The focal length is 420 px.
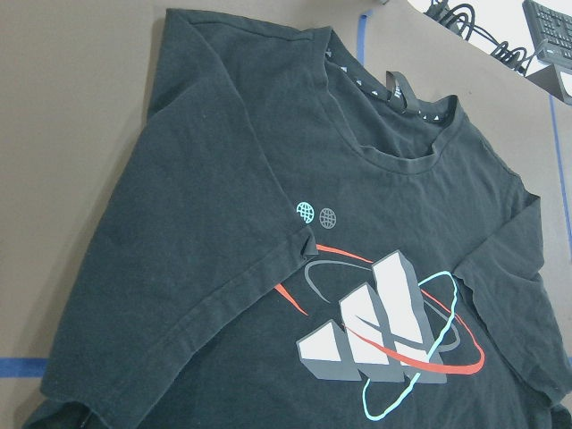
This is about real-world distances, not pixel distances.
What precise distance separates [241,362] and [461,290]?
0.817ft

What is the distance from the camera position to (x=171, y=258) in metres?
0.269

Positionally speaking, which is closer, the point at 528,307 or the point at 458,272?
the point at 458,272

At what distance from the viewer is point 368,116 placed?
15.88 inches

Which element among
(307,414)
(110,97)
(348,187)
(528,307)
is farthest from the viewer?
(528,307)

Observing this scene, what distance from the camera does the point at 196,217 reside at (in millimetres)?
286

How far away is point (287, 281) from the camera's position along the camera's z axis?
0.318m

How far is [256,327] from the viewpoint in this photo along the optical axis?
11.67 inches

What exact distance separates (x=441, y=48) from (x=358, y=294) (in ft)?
1.113

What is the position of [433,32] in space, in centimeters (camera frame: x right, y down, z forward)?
(17.9, -22.6, 50.8)

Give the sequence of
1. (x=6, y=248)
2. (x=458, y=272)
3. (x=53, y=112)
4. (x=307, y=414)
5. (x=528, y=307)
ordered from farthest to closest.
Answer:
(x=528, y=307)
(x=458, y=272)
(x=307, y=414)
(x=53, y=112)
(x=6, y=248)

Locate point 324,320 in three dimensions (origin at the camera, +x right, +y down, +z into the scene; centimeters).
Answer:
(3.0, 8.2, 32.9)

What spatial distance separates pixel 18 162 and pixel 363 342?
27.8cm

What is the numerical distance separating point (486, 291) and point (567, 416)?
0.175 metres

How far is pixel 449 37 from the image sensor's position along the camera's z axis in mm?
525

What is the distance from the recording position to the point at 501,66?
0.587 meters

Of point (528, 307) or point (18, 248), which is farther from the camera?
point (528, 307)

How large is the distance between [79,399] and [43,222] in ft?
0.332

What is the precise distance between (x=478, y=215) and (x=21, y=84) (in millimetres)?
446

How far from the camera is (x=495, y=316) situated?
433 millimetres

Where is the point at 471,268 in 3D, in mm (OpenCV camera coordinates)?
(189, 53, 425)

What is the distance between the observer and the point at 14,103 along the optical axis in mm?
244

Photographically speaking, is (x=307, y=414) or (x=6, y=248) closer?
(x=6, y=248)
